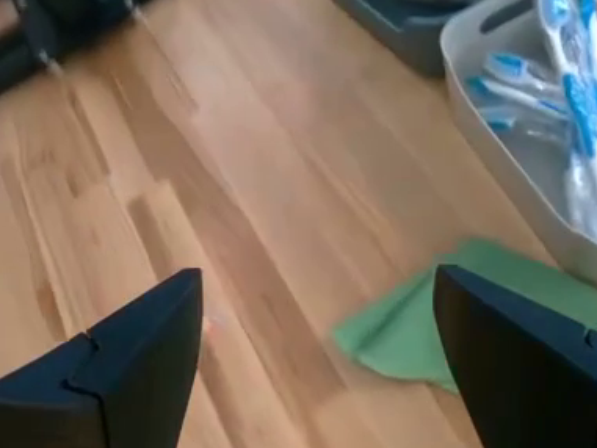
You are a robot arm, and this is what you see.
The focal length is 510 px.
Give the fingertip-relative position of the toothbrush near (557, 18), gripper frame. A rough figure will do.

right: 0.17 metres, up: 0.05 metres, forward: 0.26 metres

